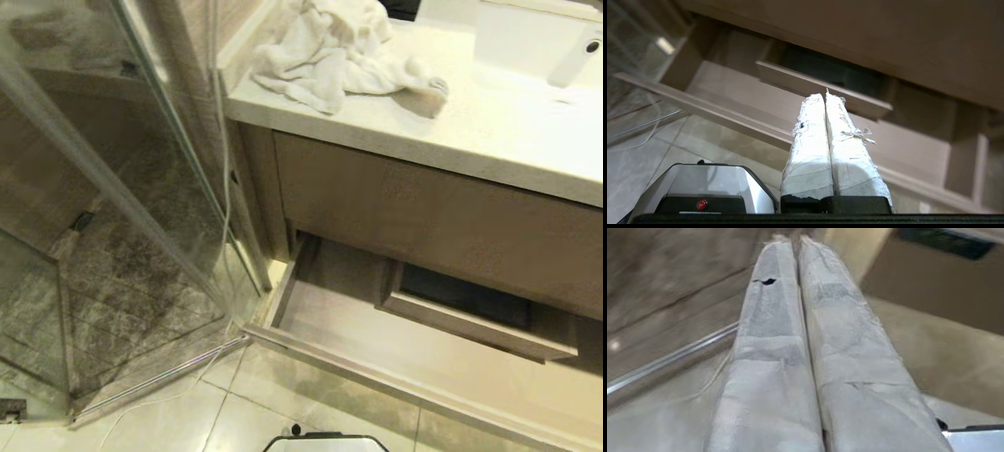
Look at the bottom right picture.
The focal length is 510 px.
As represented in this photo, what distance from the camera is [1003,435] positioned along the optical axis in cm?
69.9

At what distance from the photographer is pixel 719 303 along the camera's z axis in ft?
3.044

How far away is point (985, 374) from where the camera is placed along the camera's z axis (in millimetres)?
979

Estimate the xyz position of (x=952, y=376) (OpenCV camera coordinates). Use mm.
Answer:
(269, 64, 972)

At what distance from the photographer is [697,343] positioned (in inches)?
35.61

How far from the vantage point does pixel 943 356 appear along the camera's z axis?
980 millimetres

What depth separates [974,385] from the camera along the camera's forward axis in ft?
3.185

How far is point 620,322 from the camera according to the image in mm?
905

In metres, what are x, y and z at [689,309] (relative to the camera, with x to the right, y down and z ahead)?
(-0.222, -0.058, 0.928)

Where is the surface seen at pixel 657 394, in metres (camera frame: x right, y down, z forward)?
(-0.264, 0.097, 0.873)

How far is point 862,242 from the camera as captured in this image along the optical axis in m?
0.997

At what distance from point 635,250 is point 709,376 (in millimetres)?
293

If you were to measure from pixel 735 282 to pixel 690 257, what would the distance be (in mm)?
100

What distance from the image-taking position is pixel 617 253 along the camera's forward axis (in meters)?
0.923
